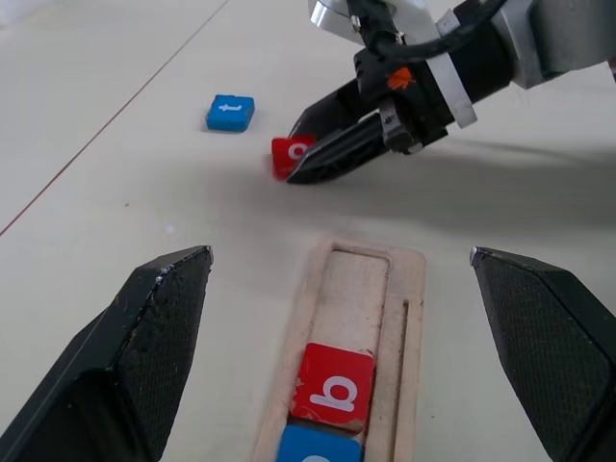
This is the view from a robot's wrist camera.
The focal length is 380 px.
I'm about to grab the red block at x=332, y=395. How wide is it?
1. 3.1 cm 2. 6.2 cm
1
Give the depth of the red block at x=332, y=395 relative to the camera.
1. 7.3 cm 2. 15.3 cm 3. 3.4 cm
2
